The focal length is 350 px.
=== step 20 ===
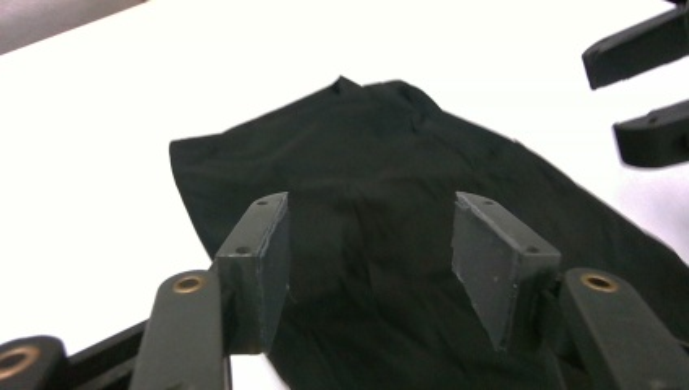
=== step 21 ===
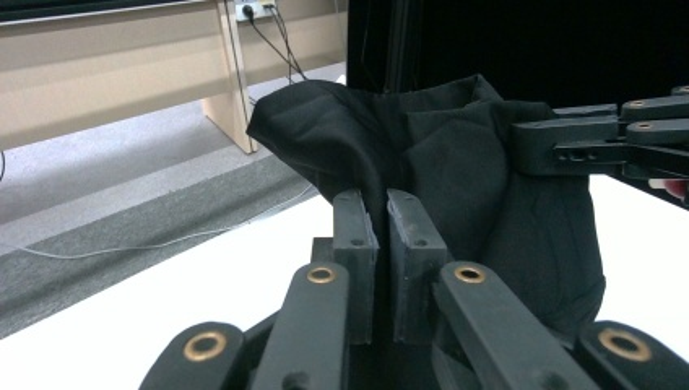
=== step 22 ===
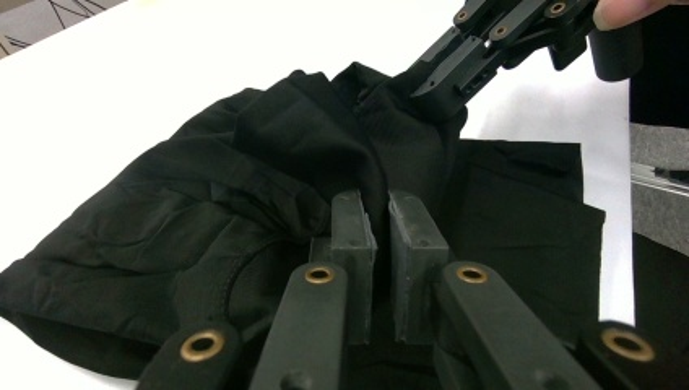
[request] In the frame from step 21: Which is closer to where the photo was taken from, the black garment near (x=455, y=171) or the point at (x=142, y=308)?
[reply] black garment near (x=455, y=171)
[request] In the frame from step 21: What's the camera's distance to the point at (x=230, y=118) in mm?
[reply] 1676
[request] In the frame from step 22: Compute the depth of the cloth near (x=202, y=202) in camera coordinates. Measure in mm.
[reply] 211
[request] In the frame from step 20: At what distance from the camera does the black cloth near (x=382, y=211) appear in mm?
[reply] 196
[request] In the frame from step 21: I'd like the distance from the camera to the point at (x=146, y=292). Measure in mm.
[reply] 329
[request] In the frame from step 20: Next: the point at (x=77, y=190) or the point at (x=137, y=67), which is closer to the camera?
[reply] point at (x=77, y=190)
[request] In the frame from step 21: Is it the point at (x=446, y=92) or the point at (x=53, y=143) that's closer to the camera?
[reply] point at (x=446, y=92)
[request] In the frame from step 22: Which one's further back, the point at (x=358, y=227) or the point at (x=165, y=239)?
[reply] point at (x=165, y=239)
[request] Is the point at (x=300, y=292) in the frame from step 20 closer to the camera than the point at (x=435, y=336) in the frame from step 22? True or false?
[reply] false
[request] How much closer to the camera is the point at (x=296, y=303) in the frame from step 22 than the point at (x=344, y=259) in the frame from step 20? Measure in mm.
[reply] 119
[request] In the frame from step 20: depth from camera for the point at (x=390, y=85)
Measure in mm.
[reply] 256
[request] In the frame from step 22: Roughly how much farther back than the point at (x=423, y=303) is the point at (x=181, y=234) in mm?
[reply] 119
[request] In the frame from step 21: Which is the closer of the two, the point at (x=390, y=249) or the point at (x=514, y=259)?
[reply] point at (x=390, y=249)
